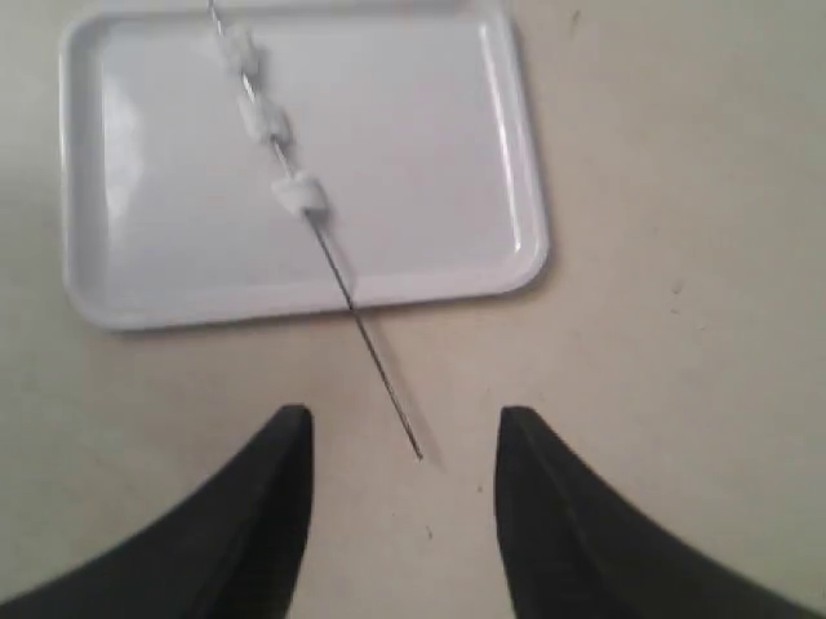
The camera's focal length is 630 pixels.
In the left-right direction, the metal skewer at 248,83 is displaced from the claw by 3.6 inches left.
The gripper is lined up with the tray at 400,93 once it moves 0.1 inches left and 1.8 inches up.
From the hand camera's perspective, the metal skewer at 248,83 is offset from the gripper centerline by 2.0 inches up.
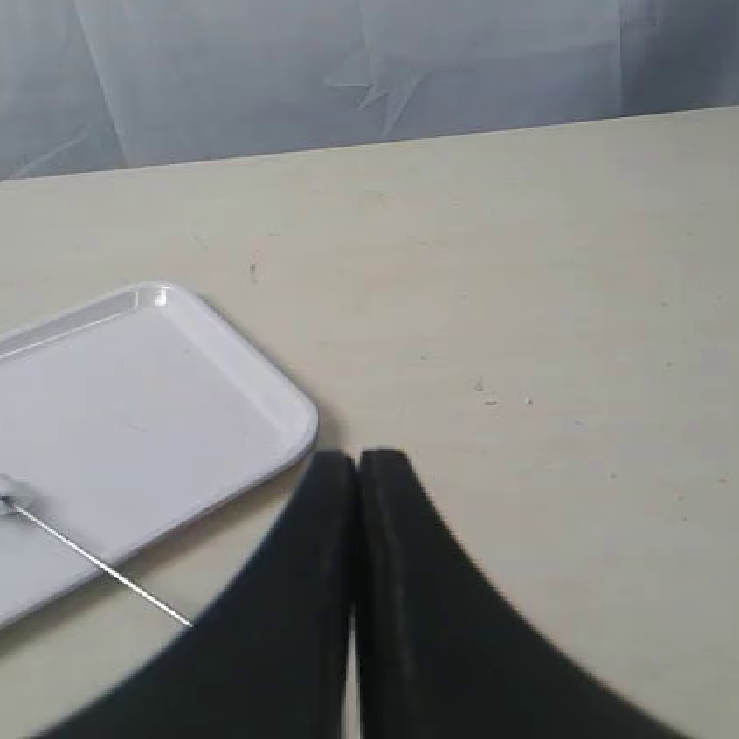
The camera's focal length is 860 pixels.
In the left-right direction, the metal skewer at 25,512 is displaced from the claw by 5.5 inches left.
